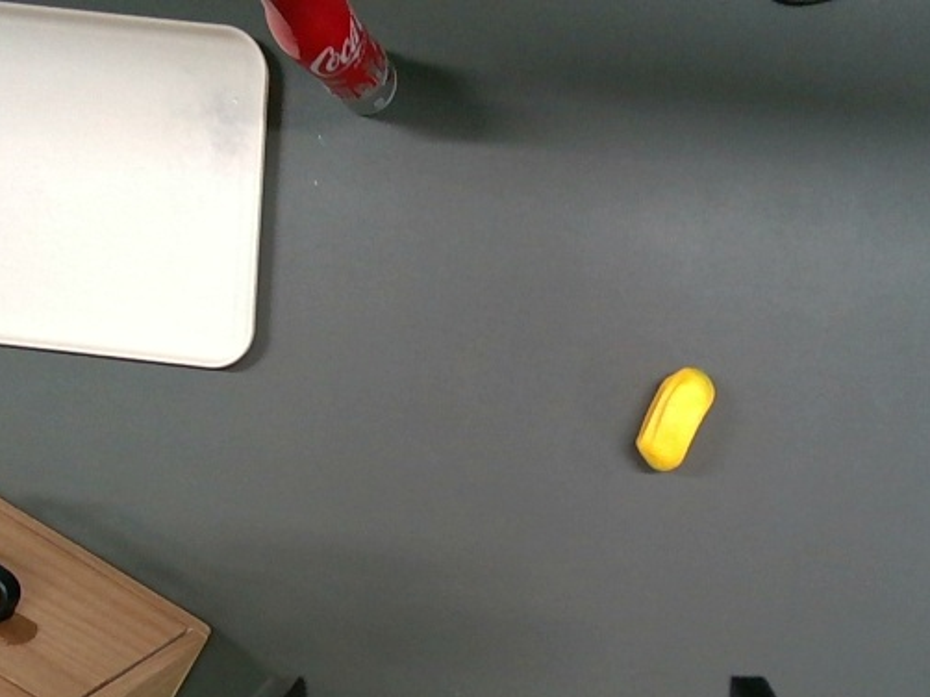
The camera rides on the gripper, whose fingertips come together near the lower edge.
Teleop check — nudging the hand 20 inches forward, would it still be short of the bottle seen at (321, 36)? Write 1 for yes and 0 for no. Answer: 0
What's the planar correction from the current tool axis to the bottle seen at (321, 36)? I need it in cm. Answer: left by 13.8, up by 27.1
